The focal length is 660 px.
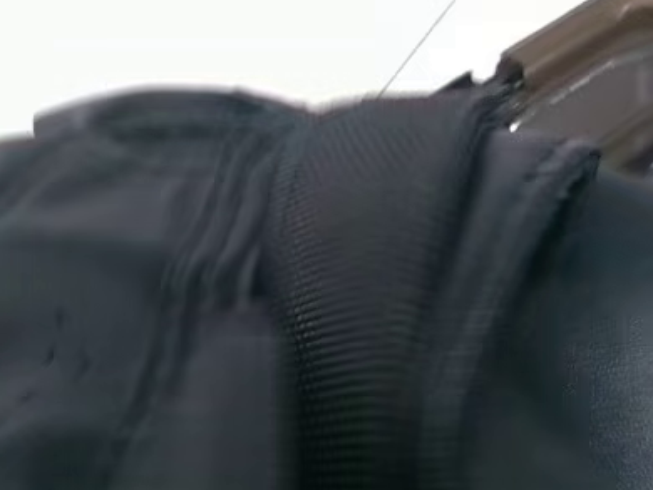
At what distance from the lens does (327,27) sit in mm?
348

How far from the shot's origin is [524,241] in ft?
0.320

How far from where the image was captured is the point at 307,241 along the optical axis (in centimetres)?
9.8

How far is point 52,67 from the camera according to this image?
1.332 ft

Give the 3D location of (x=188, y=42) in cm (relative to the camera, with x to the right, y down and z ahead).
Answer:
(-8.0, -11.7, 37.9)

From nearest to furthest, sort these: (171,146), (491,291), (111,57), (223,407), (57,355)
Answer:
(223,407)
(491,291)
(57,355)
(171,146)
(111,57)

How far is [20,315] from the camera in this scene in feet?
0.416

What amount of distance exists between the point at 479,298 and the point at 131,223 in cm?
7.5

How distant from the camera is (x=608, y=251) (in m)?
0.105

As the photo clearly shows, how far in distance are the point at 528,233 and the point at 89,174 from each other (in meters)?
0.097

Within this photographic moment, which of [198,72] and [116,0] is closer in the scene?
[198,72]

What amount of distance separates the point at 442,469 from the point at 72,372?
0.252ft

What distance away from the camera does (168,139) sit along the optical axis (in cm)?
15.2

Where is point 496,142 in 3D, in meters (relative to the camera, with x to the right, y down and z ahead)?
(0.027, -0.016, 0.109)

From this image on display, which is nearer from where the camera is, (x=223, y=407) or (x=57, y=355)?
(x=223, y=407)

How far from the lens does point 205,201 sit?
0.438ft

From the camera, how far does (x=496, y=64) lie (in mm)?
275

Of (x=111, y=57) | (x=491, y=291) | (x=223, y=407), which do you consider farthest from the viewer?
(x=111, y=57)

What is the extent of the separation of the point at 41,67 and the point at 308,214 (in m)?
0.374

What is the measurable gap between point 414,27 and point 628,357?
0.262 meters

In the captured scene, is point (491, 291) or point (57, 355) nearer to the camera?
point (491, 291)

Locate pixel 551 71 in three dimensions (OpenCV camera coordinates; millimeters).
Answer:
(87, -68, 267)
